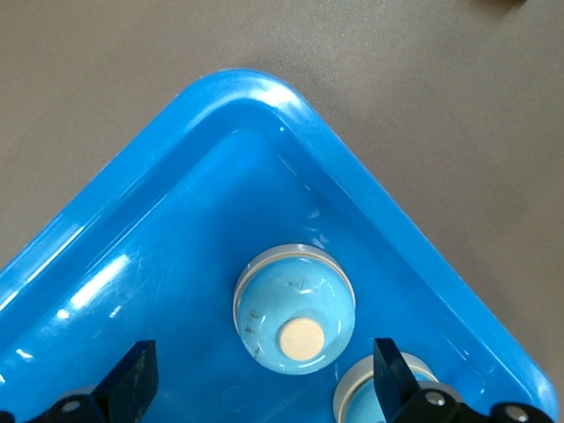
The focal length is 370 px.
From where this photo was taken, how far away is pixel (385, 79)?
0.188 m

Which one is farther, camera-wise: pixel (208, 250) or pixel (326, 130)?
pixel (208, 250)

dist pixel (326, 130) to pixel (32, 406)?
0.217 m

